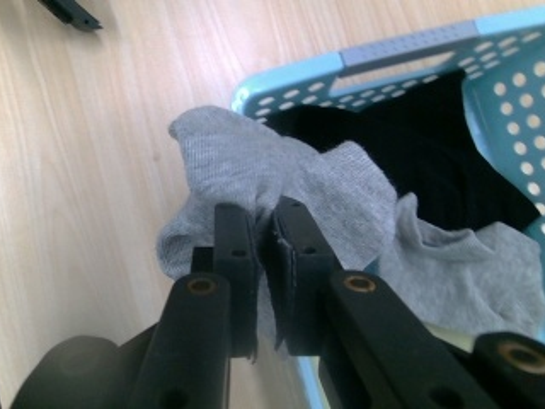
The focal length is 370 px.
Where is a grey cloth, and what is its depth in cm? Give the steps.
Pixel: (462, 275)
Edges: (448, 328), (480, 229)
Size in pixels = √((480 − 448)² + (328 − 229)²) = 104 px
Actual size ≈ 7.0 cm
Distance from the camera = focal length × actual size ÷ size in pixels = 370 × 7.0 ÷ 104 = 24.9 cm
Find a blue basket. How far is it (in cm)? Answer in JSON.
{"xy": [518, 48], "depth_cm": 23.3}
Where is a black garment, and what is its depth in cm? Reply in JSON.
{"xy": [411, 132], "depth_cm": 26.2}
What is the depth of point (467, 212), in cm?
25.5
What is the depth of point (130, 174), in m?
0.274
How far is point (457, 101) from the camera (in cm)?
24.8
